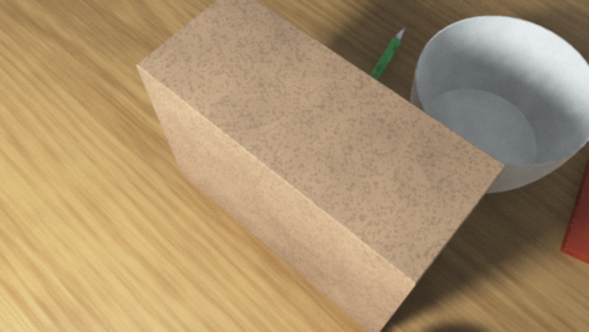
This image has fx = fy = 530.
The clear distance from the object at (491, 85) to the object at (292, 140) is 0.04 m.
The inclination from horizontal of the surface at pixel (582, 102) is 85°.
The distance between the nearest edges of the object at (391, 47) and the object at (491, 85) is 0.05 m.
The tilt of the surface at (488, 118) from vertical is 90°.
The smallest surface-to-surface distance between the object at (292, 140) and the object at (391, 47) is 0.10 m.
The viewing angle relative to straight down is 27°.
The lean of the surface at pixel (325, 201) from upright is 90°.
